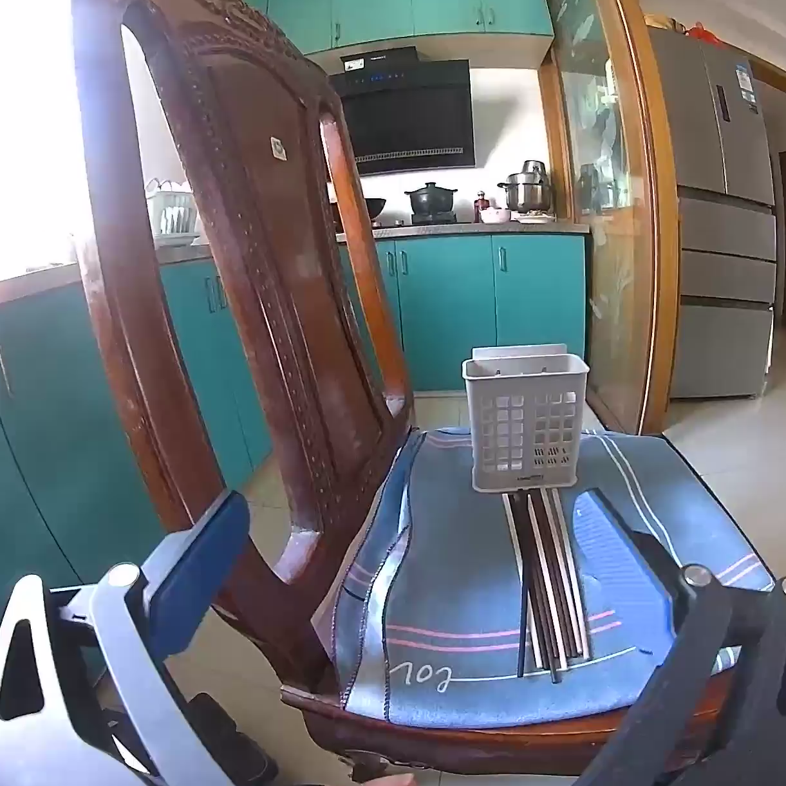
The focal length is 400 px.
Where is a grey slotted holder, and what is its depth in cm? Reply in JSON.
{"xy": [524, 418], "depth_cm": 42.4}
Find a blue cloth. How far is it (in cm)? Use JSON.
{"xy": [447, 586], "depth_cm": 32.0}
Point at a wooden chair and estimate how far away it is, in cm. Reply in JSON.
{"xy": [247, 276], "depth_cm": 24.6}
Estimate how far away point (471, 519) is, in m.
0.408
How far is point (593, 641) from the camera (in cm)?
23.7
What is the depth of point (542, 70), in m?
1.567
